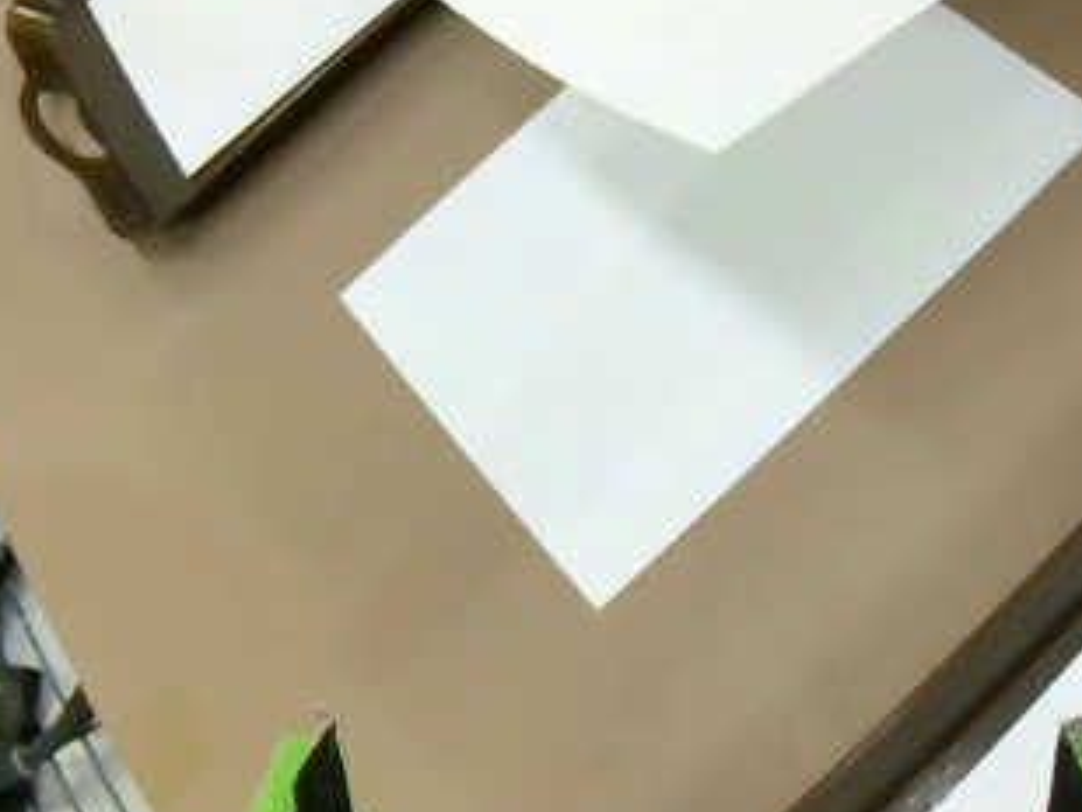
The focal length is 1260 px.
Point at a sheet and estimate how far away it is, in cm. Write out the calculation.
Position in the image: (625, 306)
Endpoints: (467, 454), (941, 12)
Apparent size = √((941 - 467)² + (454 - 12)²) = 648 px
True size ≈ 29.1 cm
Distance from the camera = focal length · true size / apparent size = 1260 · 29.1 / 648 = 56.6 cm
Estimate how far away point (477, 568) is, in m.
0.512
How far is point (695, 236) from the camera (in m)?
0.544
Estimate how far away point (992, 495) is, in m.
0.466
